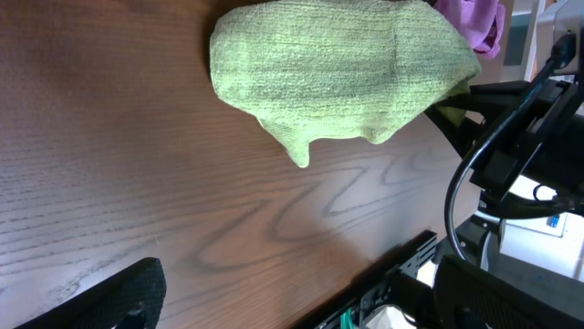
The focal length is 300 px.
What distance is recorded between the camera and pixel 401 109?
0.26m

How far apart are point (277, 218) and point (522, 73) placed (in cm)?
108.0

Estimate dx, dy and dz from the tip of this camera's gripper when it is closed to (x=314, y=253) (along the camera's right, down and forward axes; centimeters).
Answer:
(2.9, 9.1, 32.4)

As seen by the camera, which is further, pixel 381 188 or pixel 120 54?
pixel 381 188

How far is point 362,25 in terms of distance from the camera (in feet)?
0.81

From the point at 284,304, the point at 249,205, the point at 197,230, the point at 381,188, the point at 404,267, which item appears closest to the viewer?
the point at 197,230

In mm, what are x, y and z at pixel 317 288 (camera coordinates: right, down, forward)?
(34, 183, 441)

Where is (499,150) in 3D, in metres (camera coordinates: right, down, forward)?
(0.159, -0.012, 0.228)

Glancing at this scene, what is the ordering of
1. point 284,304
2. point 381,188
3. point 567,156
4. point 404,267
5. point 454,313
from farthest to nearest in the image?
point 404,267
point 381,188
point 284,304
point 567,156
point 454,313

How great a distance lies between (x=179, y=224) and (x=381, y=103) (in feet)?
0.70

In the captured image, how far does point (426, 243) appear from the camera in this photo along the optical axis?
65.0 centimetres

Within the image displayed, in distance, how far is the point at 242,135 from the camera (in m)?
0.30

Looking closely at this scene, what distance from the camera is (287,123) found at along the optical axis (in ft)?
0.89

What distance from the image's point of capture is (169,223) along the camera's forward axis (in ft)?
0.87

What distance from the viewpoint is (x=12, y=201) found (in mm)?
191

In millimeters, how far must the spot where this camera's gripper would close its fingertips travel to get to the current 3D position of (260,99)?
188

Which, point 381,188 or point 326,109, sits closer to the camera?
point 326,109

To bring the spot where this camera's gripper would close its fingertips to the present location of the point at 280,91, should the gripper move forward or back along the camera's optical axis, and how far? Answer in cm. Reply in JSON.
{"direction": "forward", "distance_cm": 16.0}

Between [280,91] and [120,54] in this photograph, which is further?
[280,91]

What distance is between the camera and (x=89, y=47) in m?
0.20

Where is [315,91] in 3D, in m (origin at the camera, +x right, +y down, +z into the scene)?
(0.018, -0.063, 0.256)

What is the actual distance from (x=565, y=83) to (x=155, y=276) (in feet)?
0.98

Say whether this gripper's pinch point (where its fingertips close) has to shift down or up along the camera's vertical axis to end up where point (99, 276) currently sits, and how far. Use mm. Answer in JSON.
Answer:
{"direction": "down", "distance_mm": 55}

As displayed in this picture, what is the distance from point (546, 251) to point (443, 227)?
3042 mm

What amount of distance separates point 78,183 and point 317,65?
0.672 feet

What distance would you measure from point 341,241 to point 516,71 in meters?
0.98

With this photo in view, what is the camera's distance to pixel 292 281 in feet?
1.31
